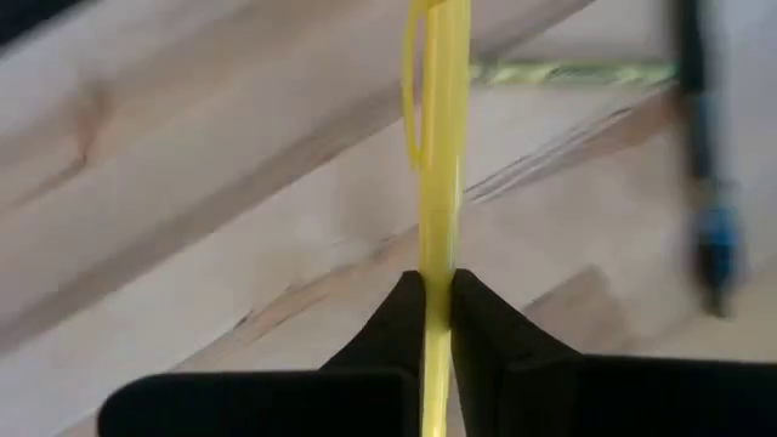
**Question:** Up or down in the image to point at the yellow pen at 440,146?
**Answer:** Up

